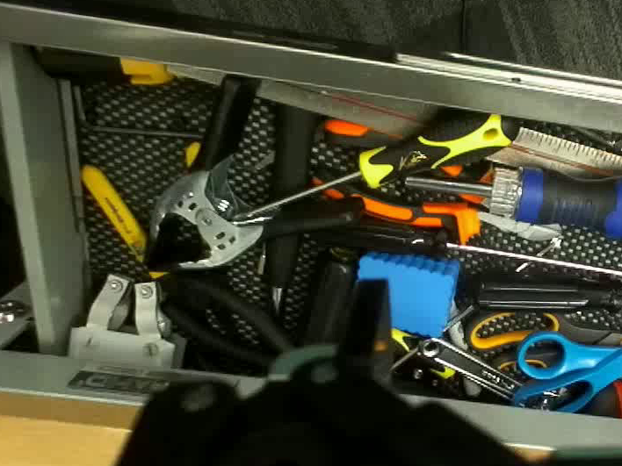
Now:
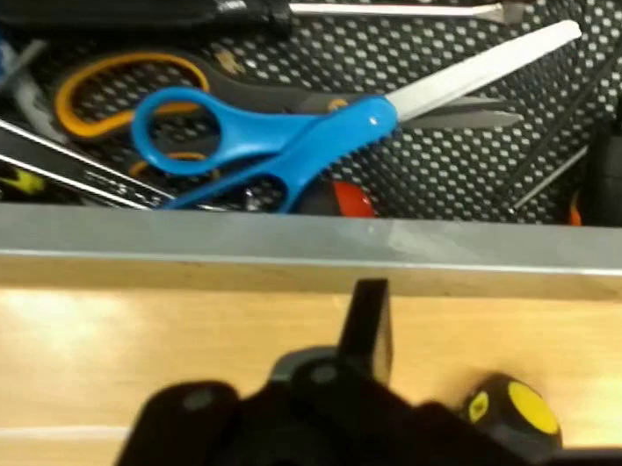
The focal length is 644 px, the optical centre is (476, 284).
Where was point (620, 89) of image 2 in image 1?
out of view
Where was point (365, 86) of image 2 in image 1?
out of view
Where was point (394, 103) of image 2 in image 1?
out of view
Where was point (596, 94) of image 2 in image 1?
out of view
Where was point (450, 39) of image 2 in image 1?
out of view
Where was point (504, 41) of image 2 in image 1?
out of view
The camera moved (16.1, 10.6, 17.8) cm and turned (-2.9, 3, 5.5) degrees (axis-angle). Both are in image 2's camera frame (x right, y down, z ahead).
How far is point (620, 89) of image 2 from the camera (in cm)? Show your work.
Match in image 1: out of view, so can't triangulate
Depth by eye ≈ 36.6 cm
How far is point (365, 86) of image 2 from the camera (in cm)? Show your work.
Match in image 1: out of view, so can't triangulate
Depth by eye ≈ 34.1 cm
